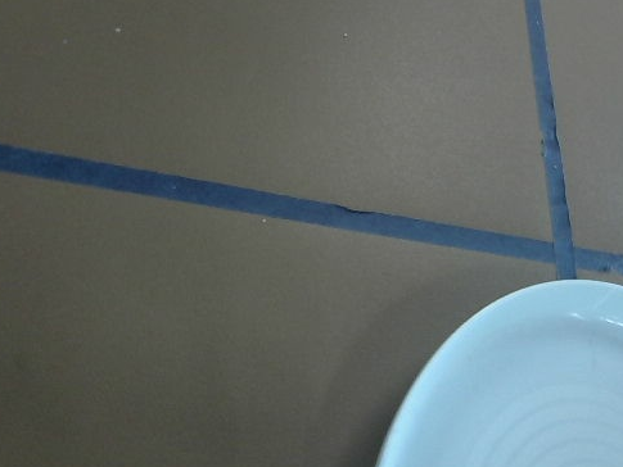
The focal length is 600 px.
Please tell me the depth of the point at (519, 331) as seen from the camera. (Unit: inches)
8.6 in
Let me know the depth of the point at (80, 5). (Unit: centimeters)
24.0 cm
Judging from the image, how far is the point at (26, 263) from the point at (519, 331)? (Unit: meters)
0.172 m
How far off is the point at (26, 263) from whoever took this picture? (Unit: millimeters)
199 mm
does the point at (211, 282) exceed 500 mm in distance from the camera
No
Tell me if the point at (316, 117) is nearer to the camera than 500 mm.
Yes
